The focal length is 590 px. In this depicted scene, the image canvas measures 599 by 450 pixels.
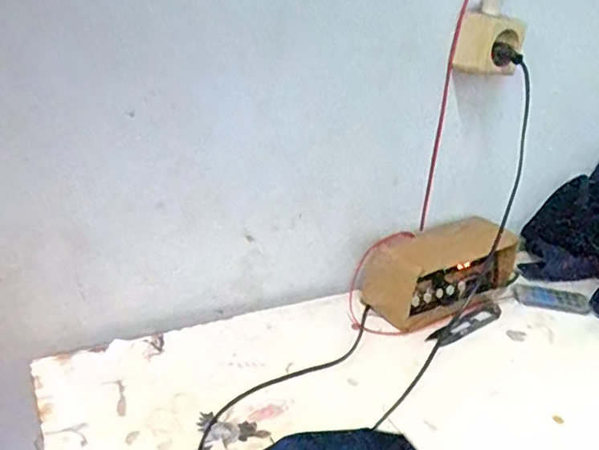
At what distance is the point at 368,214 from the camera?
69.8cm

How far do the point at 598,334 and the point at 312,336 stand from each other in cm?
32.5

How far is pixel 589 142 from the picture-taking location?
32.49 inches

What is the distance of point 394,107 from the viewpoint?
0.665 metres

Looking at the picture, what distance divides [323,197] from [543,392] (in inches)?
11.72

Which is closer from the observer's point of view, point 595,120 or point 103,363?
point 103,363

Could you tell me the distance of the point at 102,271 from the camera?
573 millimetres

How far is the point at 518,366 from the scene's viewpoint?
611mm

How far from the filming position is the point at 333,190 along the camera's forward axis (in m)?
0.665

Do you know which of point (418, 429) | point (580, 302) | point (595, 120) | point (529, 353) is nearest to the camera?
point (418, 429)

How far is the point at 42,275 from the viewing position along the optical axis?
21.80 inches

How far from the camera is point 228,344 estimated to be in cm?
60.4

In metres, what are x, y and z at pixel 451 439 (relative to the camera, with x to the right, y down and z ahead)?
(0.133, 0.187, 0.519)

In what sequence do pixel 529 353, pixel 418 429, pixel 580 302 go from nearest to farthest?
pixel 418 429, pixel 529 353, pixel 580 302

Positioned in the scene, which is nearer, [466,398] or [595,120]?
[466,398]

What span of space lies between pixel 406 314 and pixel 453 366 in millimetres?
77

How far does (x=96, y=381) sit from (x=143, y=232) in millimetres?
142

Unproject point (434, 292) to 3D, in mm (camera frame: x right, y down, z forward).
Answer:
(152, 75, 669)

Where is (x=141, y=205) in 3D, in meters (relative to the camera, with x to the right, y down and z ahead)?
(-0.148, -0.018, 0.558)

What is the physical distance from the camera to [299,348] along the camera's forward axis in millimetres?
602

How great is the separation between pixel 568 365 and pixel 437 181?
0.817 feet

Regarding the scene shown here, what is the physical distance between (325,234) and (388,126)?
0.141 metres

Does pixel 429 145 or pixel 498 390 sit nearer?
pixel 498 390
